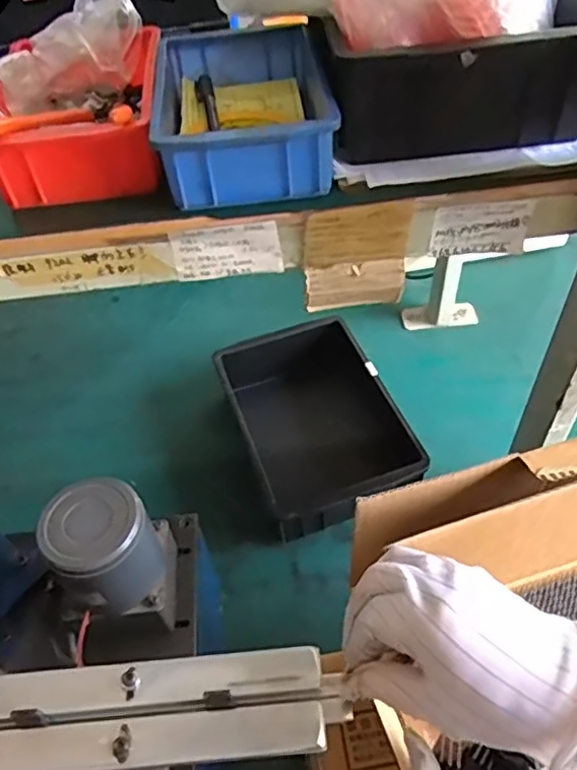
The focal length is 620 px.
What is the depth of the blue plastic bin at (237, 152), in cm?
49.6
